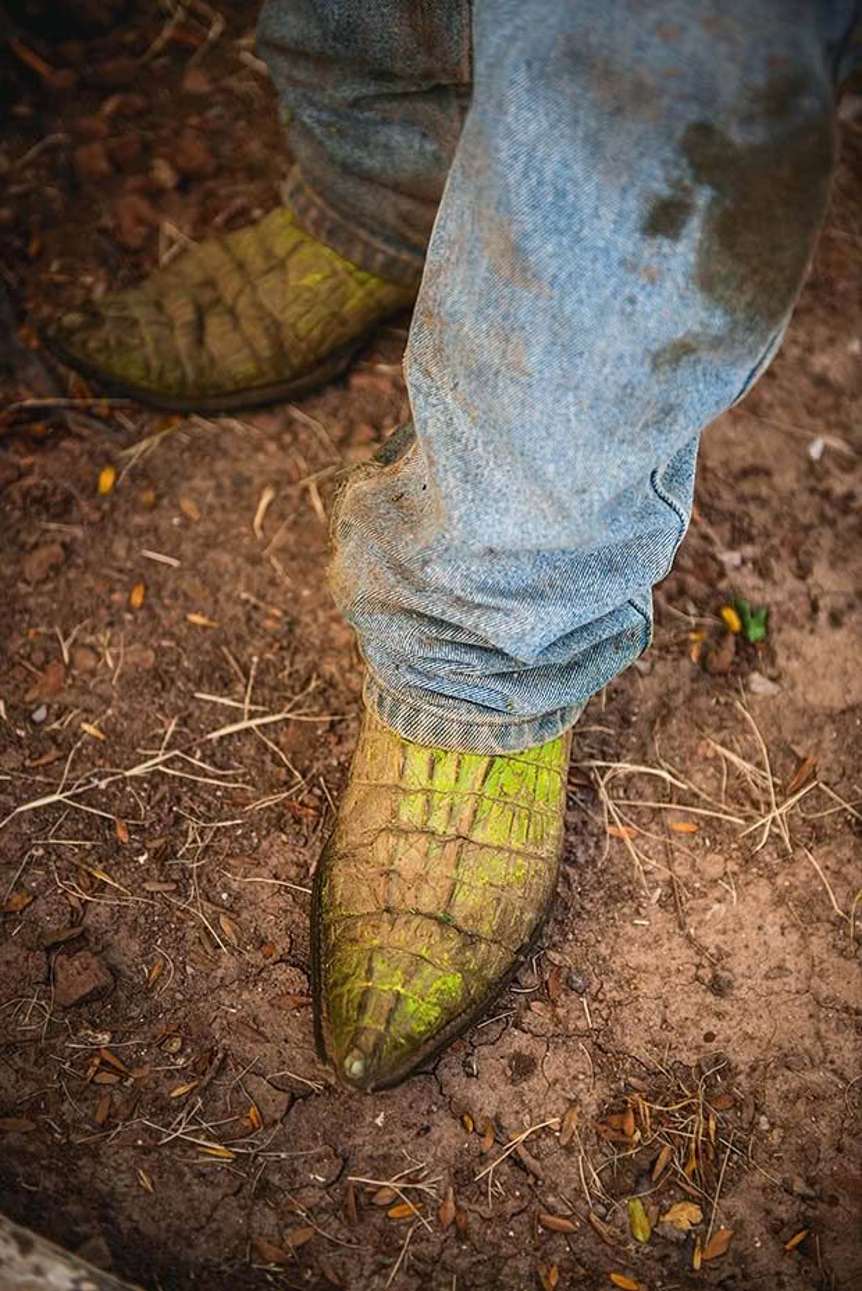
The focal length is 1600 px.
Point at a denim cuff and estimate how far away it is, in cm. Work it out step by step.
Position in the image: (463, 724)
Opposite edges: (369, 708), (566, 730)
Apparent span = sqrt((566 - 369)**2 + (730 - 708)**2) = 198 px
Real span ~ 8.9 cm
Depth = focal length * real span / apparent span = 1600 * 8.9 / 198 = 71.9 cm
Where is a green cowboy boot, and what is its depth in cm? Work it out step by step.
Position in the image: (428, 897)
Opposite edges: (348, 1083), (487, 758)
Apparent span = sqrt((487 - 348)**2 + (1083 - 758)**2) = 353 px
Real span ~ 15.9 cm
Depth = focal length * real span / apparent span = 1600 * 15.9 / 353 = 72.1 cm
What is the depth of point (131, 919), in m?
0.75
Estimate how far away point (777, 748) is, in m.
0.84
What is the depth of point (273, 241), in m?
0.90
